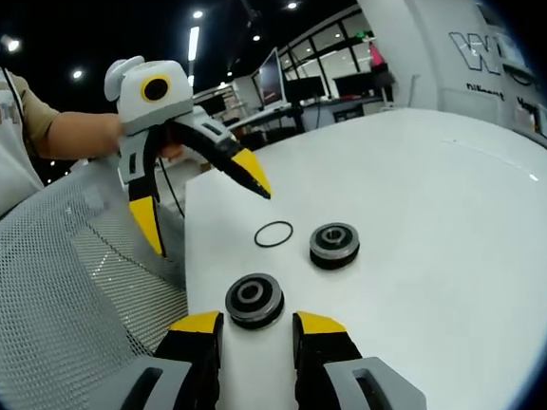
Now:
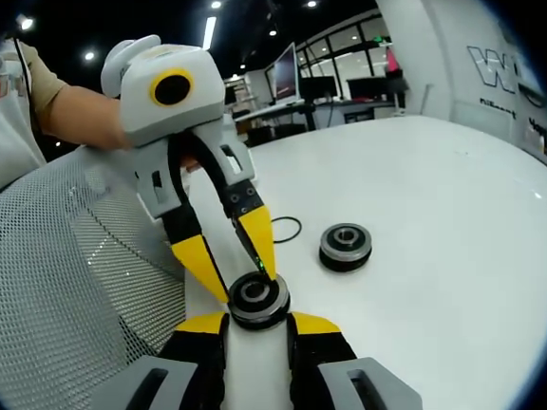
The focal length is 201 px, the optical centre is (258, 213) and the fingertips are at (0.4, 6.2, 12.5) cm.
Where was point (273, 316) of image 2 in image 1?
[268, 314]
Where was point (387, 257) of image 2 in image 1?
[377, 252]
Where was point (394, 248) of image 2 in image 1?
[383, 242]
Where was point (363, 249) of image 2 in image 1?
[350, 246]
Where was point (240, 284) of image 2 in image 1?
[237, 287]
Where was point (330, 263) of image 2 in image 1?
[320, 262]
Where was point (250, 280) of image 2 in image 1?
[245, 282]
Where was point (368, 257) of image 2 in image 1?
[357, 254]
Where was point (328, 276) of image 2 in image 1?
[318, 275]
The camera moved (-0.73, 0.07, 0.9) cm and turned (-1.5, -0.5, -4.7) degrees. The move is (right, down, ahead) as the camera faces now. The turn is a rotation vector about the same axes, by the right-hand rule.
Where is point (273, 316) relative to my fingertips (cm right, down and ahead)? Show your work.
In image 1: (268, 314)
Lens distortion: too large to triangulate
Estimated depth ≈ 11.0 cm
Right of the camera ≈ 0.9 cm
Down from the camera ≈ 6.2 cm
Offset = (right, down, depth) − fingertips = (0.9, 6.2, 11.0) − (0.4, 6.2, 12.5) = (0.5, 0.0, -1.5) cm
Between the fingers? yes
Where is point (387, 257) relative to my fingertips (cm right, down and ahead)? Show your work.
In image 1: (377, 252)
Lens distortion: too large to triangulate
Estimated depth ≈ 13.5 cm
Right of the camera ≈ 10.4 cm
Down from the camera ≈ 3.6 cm
Offset = (right, down, depth) − fingertips = (10.4, 3.6, 13.5) − (0.4, 6.2, 12.5) = (10.0, -2.6, 1.0) cm
Between the fingers? no
